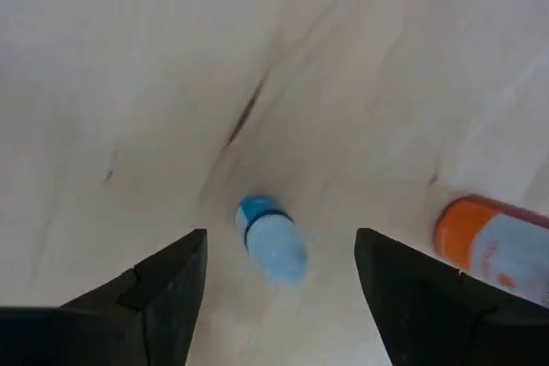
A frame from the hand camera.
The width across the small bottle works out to 1.8 centimetres.
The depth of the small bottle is 10.7 centimetres.
